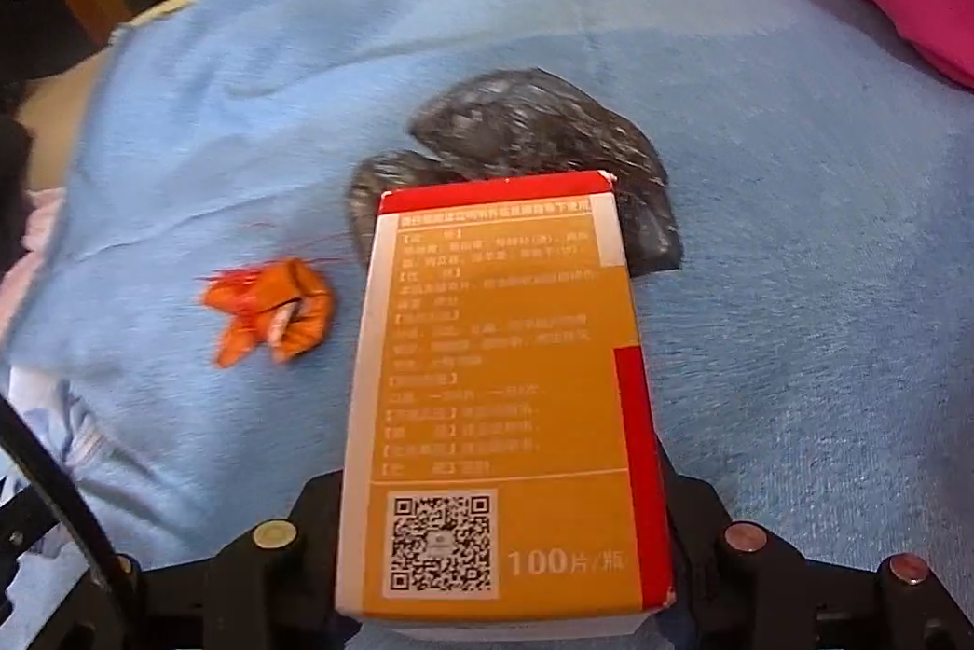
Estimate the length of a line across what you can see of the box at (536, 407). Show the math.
Actual size: about 4.5 cm
Opposite edges: (348, 423), (648, 399)
Size in the image = sqrt((648 - 348)^2 + (423 - 399)^2) = 301 px
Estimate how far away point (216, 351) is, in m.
0.262
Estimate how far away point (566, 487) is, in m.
0.074
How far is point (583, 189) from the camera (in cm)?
10.8
